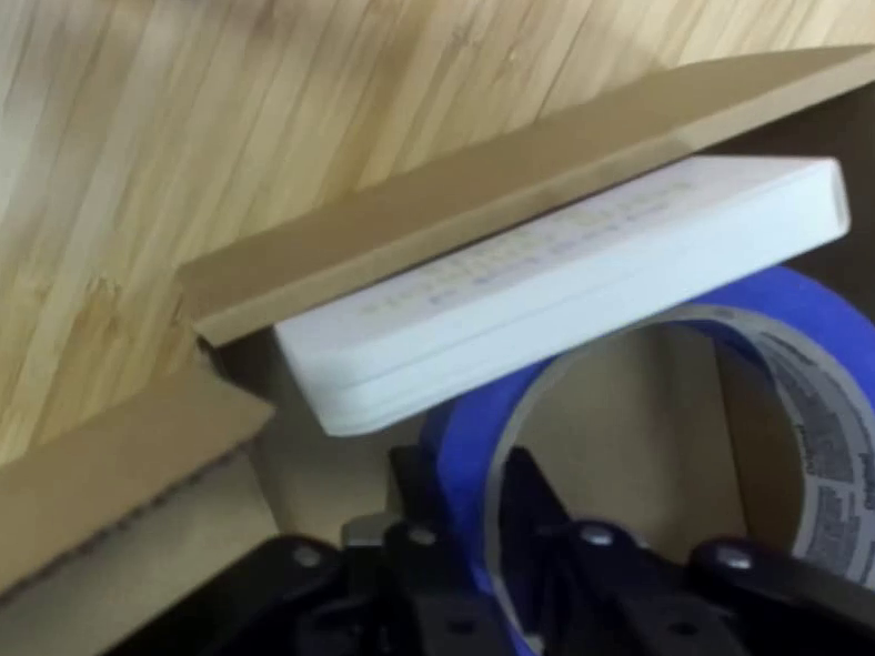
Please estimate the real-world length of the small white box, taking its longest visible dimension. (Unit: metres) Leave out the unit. 0.095
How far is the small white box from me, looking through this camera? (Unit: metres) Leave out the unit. 0.135
